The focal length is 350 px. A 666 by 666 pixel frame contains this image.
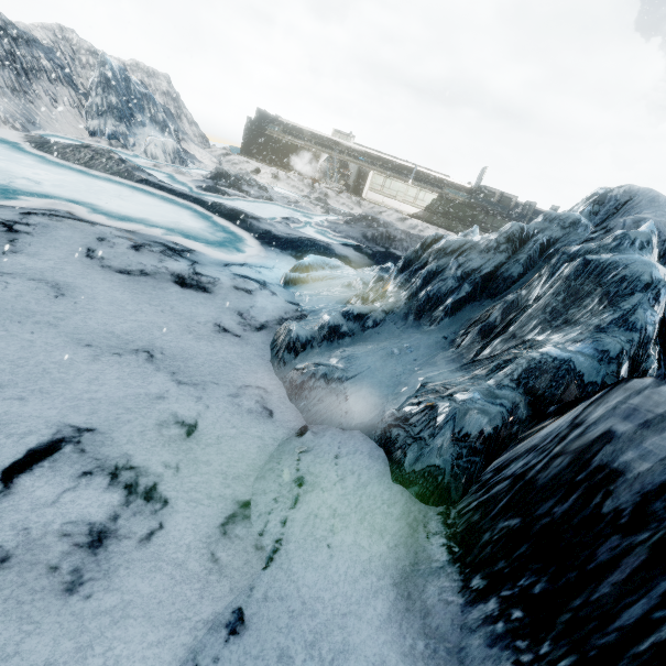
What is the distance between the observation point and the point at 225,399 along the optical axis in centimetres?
562

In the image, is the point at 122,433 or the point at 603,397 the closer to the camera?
the point at 603,397

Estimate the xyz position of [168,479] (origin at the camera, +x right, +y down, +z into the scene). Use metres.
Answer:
(-1.89, 1.68, 4.04)

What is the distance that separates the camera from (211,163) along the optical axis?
3032 centimetres

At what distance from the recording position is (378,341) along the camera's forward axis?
6.35 meters

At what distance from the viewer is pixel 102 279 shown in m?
7.76

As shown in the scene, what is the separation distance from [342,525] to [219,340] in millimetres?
4477

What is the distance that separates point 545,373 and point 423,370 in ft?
6.28

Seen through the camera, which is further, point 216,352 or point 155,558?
point 216,352

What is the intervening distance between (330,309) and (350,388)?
12.4 feet

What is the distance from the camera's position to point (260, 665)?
9.15ft

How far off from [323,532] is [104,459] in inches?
102

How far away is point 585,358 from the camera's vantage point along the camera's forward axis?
3646 mm

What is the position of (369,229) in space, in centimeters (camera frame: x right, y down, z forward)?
(229, -656, 2234)

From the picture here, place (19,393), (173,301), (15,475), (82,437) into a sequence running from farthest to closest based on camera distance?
1. (173,301)
2. (19,393)
3. (82,437)
4. (15,475)

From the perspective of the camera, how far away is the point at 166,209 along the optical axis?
51.1 feet

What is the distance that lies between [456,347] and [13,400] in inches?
241

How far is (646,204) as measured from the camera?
6563 mm

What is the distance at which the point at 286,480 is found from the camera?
4.41 metres

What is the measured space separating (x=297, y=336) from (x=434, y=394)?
2942 millimetres

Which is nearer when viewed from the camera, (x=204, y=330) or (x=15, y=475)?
(x=15, y=475)

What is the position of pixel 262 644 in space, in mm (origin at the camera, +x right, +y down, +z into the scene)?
(-588, 2590, 2925)

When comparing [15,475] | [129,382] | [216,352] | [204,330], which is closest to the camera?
[15,475]
